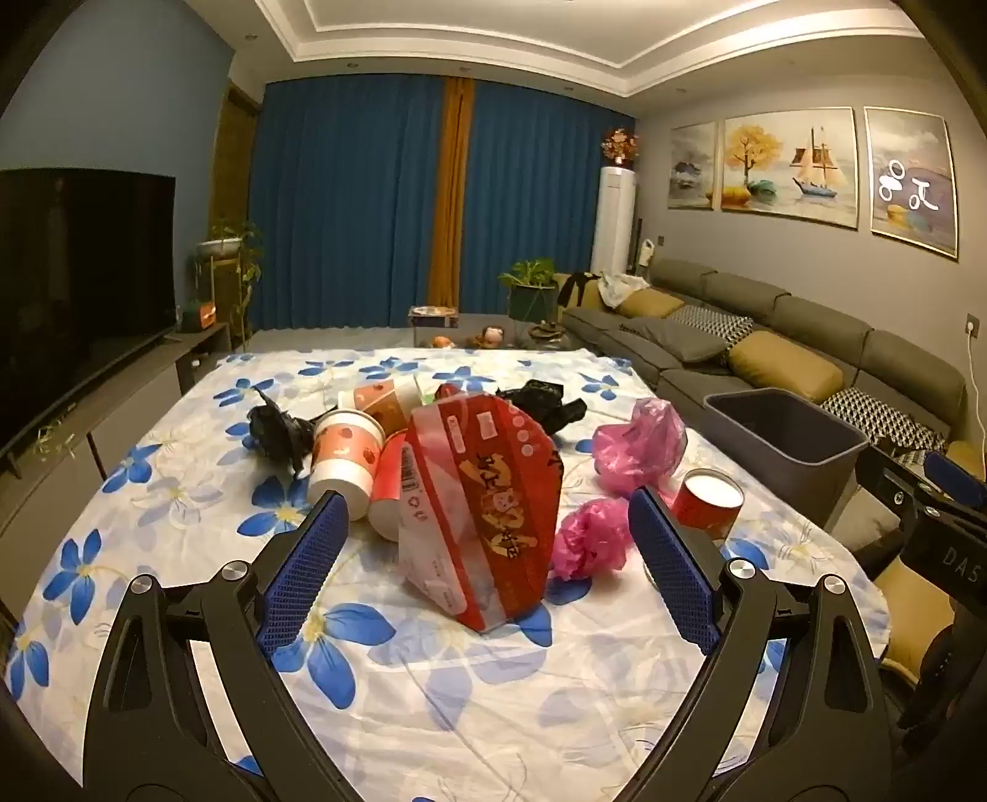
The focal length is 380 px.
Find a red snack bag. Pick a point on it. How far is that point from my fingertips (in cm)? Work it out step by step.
Where the fingertips would meet: at (488, 491), depth ~ 13.1 cm
Red snack bag: at (488, 506), depth ~ 24.2 cm
Ahead = object depth - fingertip depth = 24.2 - 13.1 = 11.1 cm
Right of the fingertips ~ -0.1 cm
Down from the fingertips ~ 4.0 cm
Distance = sqrt(ahead**2 + right**2 + down**2) = sqrt(11.1**2 + (-0.1)**2 + 4.0**2) = 11.8 cm
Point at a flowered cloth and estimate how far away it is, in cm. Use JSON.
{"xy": [432, 710], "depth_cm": 15.4}
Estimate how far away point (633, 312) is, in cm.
252.1
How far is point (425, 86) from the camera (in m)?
2.510
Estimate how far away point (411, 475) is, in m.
0.240
